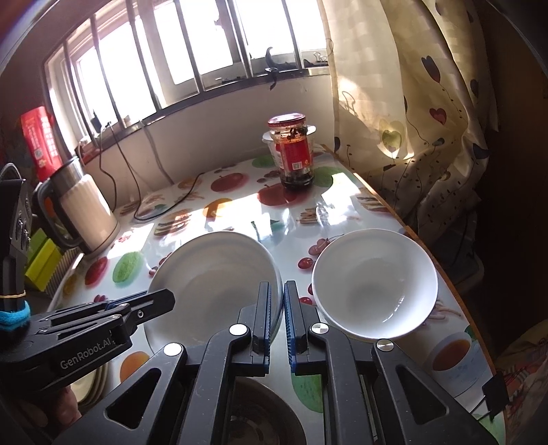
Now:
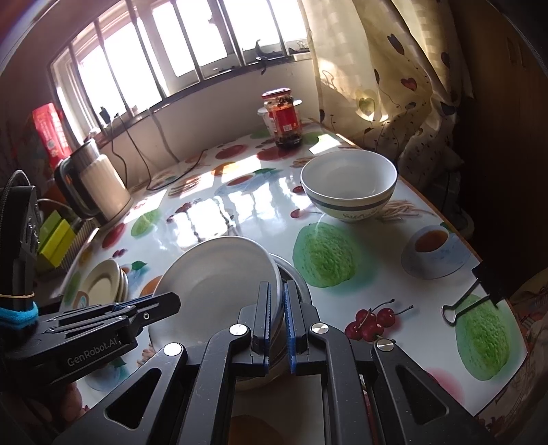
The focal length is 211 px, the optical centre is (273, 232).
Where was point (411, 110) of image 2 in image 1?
[438, 147]
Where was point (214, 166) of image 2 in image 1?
[208, 201]
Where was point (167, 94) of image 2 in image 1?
[162, 105]
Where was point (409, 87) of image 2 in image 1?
[438, 119]
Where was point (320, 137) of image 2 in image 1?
[335, 177]
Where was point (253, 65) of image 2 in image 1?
[262, 77]
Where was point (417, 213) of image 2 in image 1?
[443, 315]
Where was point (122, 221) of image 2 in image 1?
[106, 254]
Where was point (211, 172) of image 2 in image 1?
[204, 210]
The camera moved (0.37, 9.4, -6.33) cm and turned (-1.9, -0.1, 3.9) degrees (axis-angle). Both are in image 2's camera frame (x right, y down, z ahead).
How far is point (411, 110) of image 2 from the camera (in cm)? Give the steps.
Same point in image 1: (438, 147)
Lens distortion: too large to triangulate
Depth ≈ 40.5 cm
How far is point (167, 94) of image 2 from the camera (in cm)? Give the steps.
Same point in image 1: (162, 105)
Lens distortion: too large to triangulate
Depth ≈ 52.7 cm
